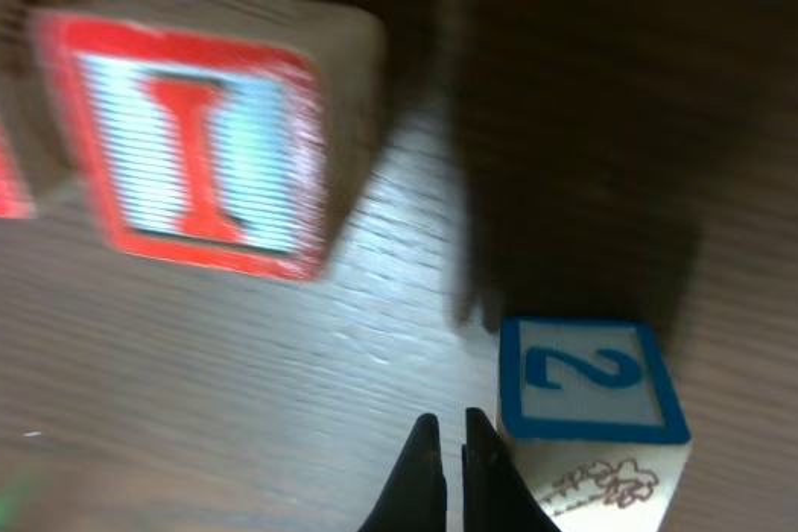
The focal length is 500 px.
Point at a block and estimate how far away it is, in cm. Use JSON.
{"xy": [592, 423], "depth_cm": 8.2}
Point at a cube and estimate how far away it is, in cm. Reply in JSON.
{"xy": [11, 154], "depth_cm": 6.0}
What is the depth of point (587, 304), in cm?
9.8
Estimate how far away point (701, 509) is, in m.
0.131
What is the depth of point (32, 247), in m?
0.107
